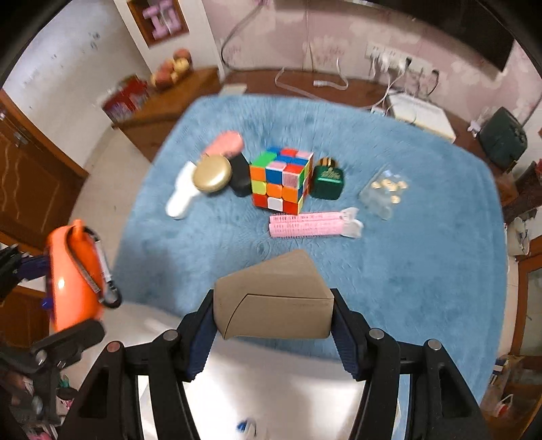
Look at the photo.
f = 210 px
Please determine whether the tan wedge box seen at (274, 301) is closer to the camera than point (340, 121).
yep
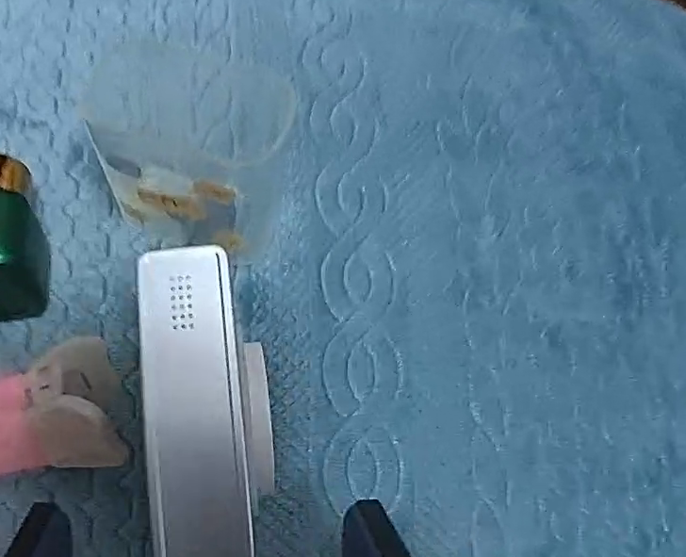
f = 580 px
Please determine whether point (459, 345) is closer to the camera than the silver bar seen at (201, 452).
nope
